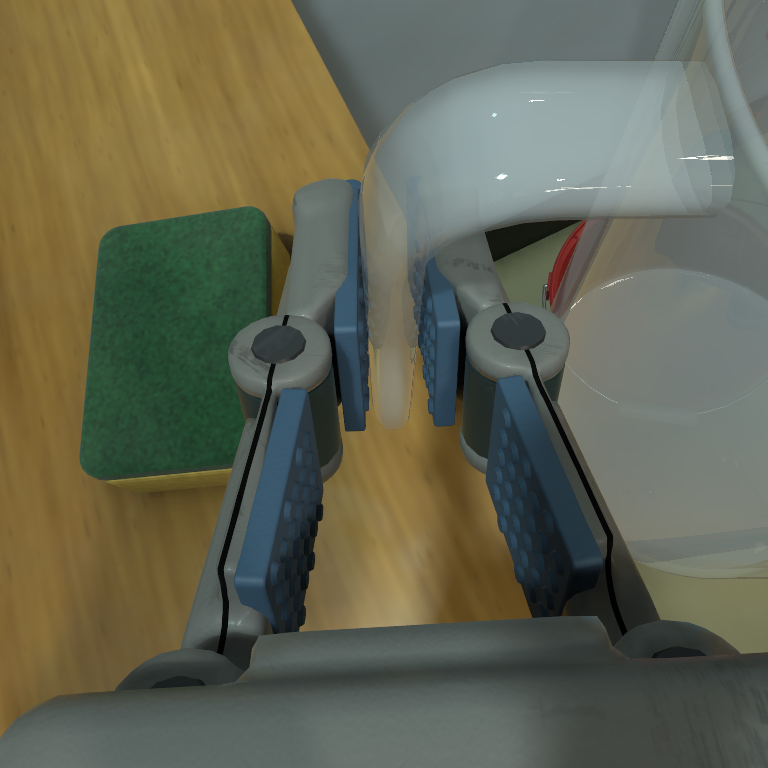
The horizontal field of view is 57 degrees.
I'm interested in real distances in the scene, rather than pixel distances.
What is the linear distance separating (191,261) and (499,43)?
2.105 ft

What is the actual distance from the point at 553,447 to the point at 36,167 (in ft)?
1.024

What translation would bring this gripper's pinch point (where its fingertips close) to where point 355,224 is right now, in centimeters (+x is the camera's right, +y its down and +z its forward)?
(-0.6, -0.7, -1.0)

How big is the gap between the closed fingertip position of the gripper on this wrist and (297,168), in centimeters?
17.9

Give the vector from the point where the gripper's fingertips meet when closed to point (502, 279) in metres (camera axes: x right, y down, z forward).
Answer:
(0.195, -0.152, 1.038)

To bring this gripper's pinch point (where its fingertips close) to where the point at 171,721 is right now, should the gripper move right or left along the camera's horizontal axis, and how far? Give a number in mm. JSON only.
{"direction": "left", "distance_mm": 17}

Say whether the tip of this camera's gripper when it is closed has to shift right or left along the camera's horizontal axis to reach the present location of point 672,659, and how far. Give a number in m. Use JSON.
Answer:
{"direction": "right", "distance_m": 0.023}

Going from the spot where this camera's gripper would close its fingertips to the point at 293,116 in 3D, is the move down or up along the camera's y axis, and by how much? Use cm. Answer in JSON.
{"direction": "up", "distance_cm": 9.4}

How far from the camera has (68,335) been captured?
0.289 meters

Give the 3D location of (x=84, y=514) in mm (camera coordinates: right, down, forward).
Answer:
(-110, 48, 262)

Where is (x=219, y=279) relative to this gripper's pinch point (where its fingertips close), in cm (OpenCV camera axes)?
(-5.8, -1.5, 11.2)

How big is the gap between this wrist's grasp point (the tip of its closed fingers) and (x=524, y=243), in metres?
1.082

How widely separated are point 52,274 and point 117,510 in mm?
110

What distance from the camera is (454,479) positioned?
241 millimetres

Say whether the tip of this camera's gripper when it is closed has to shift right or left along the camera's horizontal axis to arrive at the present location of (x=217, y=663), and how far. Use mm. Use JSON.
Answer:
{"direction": "left", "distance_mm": 17}

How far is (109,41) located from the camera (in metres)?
0.340

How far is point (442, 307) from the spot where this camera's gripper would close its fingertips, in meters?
0.029

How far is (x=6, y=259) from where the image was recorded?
30.7 cm

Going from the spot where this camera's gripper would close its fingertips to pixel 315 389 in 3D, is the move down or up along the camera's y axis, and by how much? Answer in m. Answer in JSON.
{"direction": "down", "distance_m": 0.022}

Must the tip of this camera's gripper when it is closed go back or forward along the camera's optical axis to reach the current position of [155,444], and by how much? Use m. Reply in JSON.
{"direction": "forward", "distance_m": 0.095}
